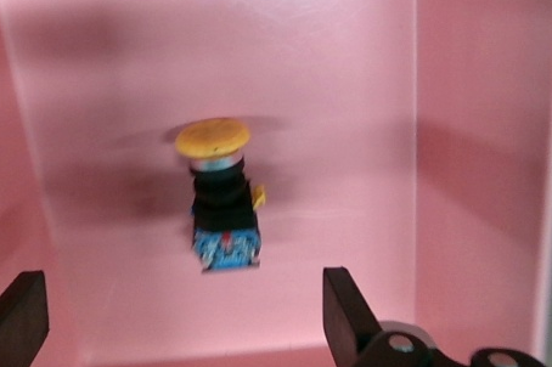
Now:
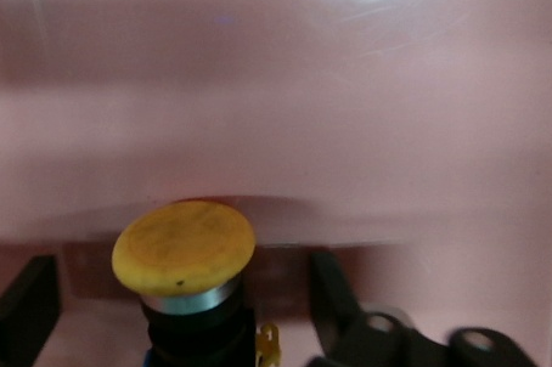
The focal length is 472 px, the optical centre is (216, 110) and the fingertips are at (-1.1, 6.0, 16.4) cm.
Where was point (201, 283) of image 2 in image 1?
[226, 149]
